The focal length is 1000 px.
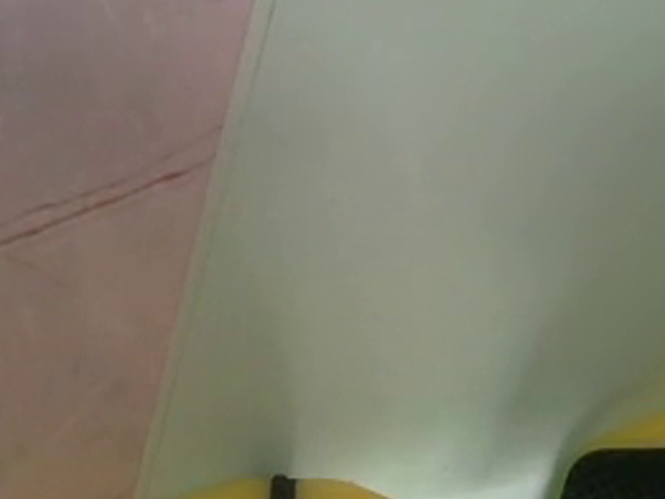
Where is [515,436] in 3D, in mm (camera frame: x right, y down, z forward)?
(20, 21, 116)

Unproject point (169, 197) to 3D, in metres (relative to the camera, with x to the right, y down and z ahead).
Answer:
(-0.012, -0.004, 0.072)

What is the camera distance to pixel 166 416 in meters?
0.082

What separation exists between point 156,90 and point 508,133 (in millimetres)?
39

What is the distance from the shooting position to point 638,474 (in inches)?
4.69

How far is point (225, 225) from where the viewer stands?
77mm

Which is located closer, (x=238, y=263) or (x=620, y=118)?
(x=238, y=263)

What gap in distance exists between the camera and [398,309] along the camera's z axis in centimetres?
9.5

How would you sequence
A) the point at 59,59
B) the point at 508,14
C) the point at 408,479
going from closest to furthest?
the point at 59,59 → the point at 508,14 → the point at 408,479

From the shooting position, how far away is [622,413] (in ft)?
0.420

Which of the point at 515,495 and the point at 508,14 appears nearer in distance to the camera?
the point at 508,14

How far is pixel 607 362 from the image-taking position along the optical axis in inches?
4.74

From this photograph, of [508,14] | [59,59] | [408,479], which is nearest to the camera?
[59,59]

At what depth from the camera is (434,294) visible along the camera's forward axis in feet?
0.318

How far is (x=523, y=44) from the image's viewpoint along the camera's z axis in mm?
90

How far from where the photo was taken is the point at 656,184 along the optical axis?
112 mm

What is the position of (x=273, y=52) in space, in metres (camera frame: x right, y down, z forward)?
(-0.004, -0.015, 0.073)

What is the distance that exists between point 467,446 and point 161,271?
0.161 ft

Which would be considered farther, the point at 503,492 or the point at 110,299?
the point at 503,492

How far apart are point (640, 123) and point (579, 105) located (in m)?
0.011
